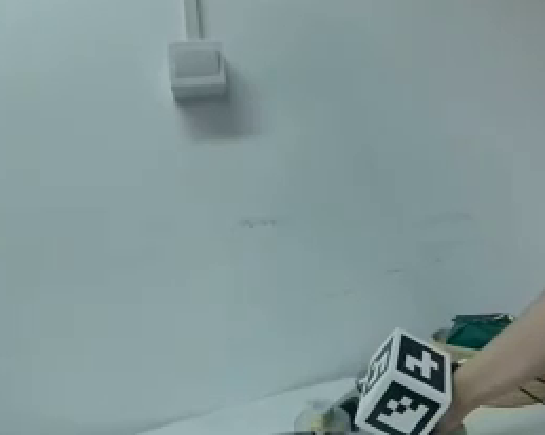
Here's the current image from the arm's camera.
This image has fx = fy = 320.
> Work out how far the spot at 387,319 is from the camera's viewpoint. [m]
0.587m.
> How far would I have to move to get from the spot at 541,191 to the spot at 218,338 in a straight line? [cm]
91.0cm.
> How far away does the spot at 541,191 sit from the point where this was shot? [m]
0.712m.
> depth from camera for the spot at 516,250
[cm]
67.6cm.
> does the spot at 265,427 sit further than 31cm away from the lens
Yes.
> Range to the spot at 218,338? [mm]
522mm.
